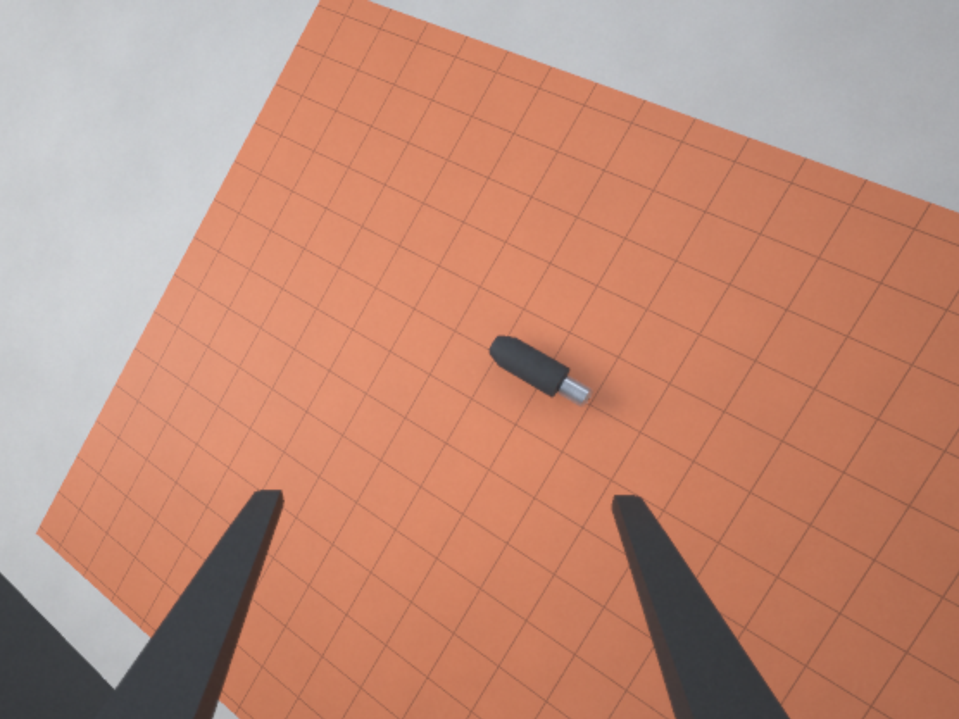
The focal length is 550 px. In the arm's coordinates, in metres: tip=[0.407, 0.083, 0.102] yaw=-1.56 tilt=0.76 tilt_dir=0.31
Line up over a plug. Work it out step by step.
Plug: at (539, 369)
Spot straight below the gripper: (505, 485)
Gap right in the picture ≈ 0.017 m
Gap up in the picture ≈ 0.051 m
Picture right, in the arm's axes = (cos(yaw), sin(yaw)) = (cos(-1.56), sin(-1.56)) = (0.011, -1.000)
Picture up, in the arm's axes = (-sin(yaw), cos(yaw)) = (1.000, 0.011)
Move = gap right · picture right + gap up · picture up = 0.017 · (0.011, -1.000) + 0.051 · (1.000, 0.011) = (0.051, -0.016) m
Goal = tip + move = (0.407, 0.083) + (0.051, -0.016) = (0.458, 0.067) m
Length of the move = √(0.051² + (-0.016)²) = 0.053 m
Lined up before the move (within 0.02 m)? 0.053 ≥ 0.02, so no
